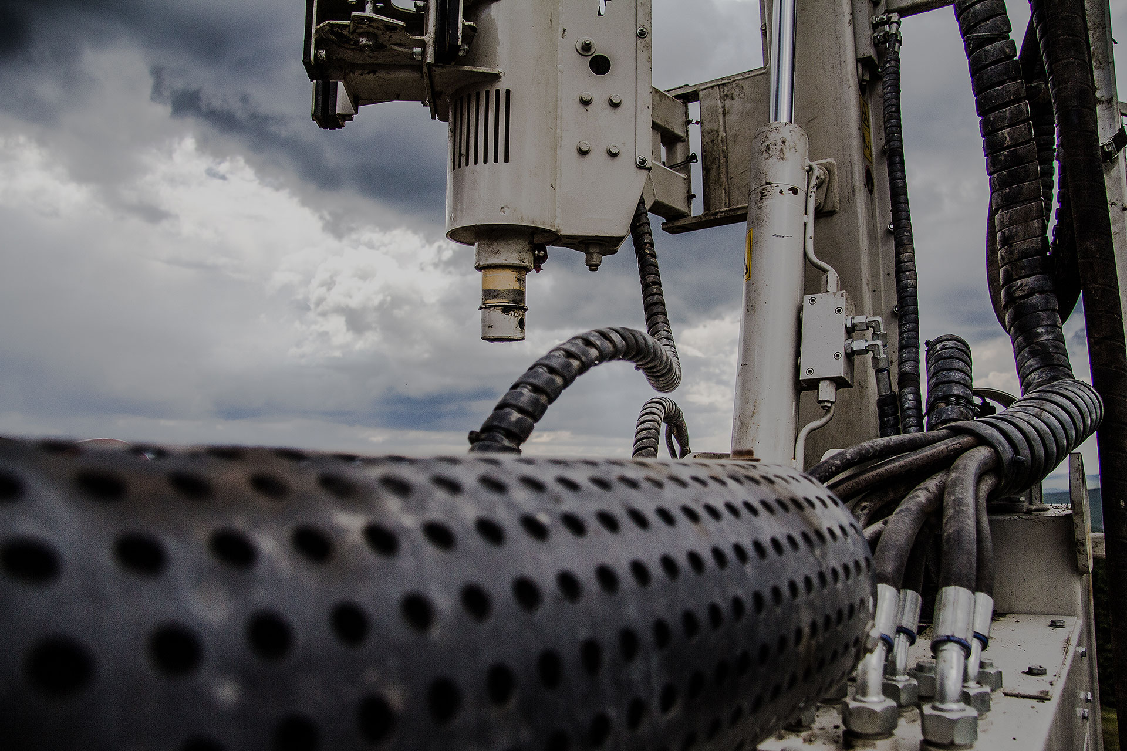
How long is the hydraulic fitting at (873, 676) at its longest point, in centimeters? About 15.5 cm.
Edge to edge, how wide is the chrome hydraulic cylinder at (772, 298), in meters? About 0.099 m.
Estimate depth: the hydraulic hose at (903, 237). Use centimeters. About 209.1 cm.
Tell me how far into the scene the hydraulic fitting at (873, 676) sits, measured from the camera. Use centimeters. About 94.0 cm.
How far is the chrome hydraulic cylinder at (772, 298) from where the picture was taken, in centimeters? About 166.5 cm.
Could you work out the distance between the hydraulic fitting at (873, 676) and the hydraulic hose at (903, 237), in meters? About 1.386 m.
